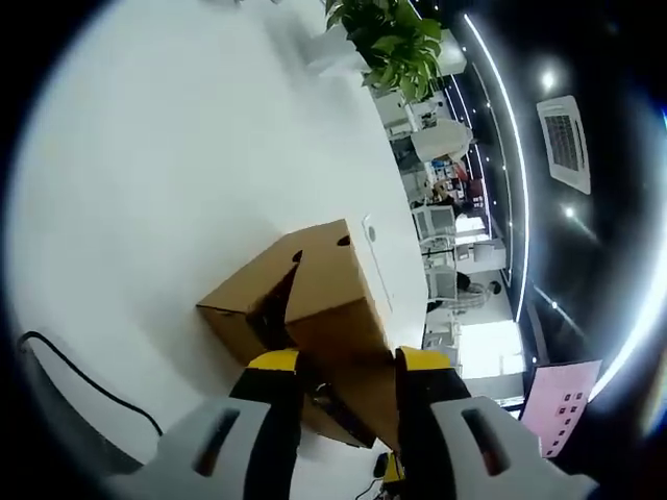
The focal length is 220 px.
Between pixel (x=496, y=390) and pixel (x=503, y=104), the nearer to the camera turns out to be pixel (x=503, y=104).
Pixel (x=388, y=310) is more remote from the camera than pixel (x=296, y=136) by 0.26m.
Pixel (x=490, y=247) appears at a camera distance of 2.99m.
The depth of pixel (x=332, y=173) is 0.41m.
